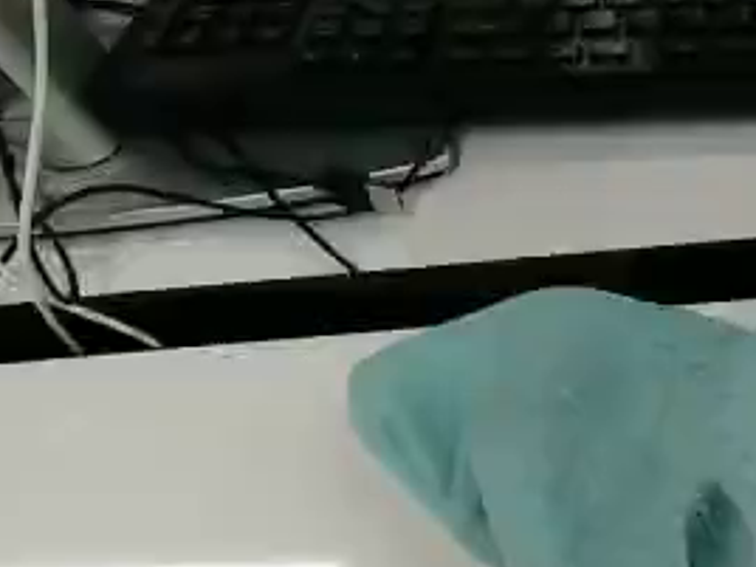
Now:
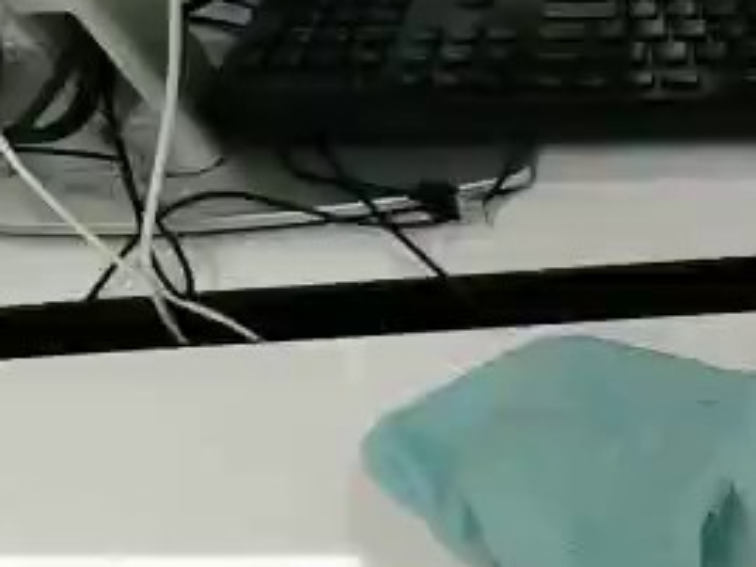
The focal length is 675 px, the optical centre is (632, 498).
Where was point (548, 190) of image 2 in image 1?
[470, 175]
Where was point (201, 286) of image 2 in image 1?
[92, 290]
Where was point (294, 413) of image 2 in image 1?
[189, 428]
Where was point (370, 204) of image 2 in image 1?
[275, 195]
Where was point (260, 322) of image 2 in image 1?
[160, 329]
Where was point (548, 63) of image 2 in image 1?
[466, 37]
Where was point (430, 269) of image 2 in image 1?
[341, 265]
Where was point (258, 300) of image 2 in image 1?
[155, 304]
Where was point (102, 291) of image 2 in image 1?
out of view
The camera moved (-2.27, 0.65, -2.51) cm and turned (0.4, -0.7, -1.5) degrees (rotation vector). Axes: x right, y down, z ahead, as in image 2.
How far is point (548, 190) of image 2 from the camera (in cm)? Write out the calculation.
Match in image 1: (470, 175)
Lens distortion: small
Without the rotation = (470, 175) rotated by (-0.4, 0.7, 1.5) degrees = (488, 178)
Parallax in x = 488 - 548 = -60 px
Pixels from centre = 488 - 632 = -144 px
Depth = (focal length * move right - pixels from centre * move ahead) / parallax = (675 * (-2.27) - (-144) * (-2.51)) / (-60) = (-1532.25 - 361.44) / (-60) = -1893.69 / (-60) = 31.6 cm
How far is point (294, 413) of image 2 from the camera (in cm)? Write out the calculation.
Match in image 1: (189, 428)
Lens distortion: small
Without the rotation = (189, 428) rotated by (-0.4, 0.7, 1.5) degrees = (203, 422)
Parallax in x = 203 - 294 = -91 px
Pixels from centre = 203 - 632 = -429 px
Depth = (focal length * move right - pixels from centre * move ahead) / parallax = (675 * (-2.27) - (-429) * (-2.51)) / (-91) = (-1532.25 - 1076.79) / (-91) = -2609.04 / (-91) = 28.7 cm
